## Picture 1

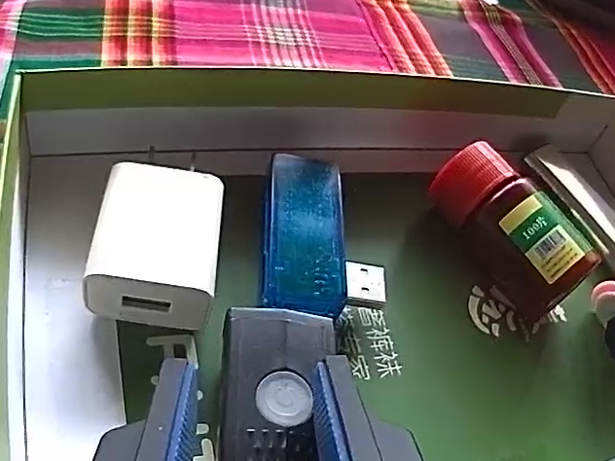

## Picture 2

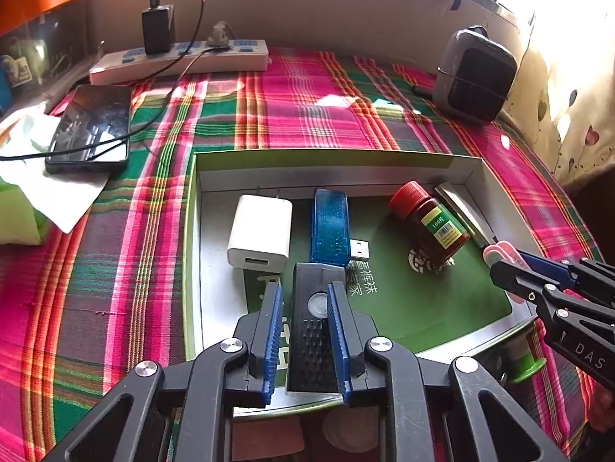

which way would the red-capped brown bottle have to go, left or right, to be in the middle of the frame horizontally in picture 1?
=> left
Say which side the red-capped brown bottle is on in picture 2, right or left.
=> right
